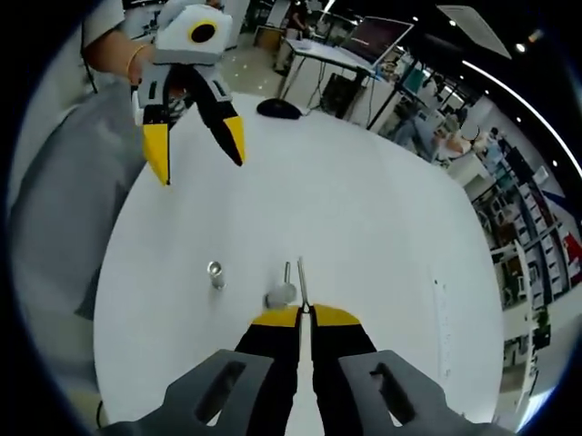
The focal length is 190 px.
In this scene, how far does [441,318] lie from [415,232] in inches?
8.04

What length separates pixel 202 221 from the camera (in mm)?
235

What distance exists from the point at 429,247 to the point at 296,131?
410 millimetres

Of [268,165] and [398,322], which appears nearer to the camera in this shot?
[398,322]

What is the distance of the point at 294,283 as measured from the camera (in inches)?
9.31

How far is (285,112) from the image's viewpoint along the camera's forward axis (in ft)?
1.35

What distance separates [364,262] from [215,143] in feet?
1.10

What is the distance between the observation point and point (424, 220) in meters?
0.41

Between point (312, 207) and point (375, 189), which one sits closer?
point (312, 207)

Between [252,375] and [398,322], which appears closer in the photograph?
[252,375]

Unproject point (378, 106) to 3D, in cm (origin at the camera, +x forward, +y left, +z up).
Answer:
(167.2, -82.9, 122.3)

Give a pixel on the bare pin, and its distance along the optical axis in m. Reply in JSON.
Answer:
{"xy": [215, 273], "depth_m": 0.154}

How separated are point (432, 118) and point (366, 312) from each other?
3043mm

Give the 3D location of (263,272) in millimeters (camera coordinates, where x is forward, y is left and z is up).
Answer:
(231, 47, -63)

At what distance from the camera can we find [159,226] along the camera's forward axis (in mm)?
207

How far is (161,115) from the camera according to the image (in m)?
0.10

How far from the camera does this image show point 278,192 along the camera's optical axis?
11.90 inches

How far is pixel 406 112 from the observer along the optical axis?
2231 millimetres
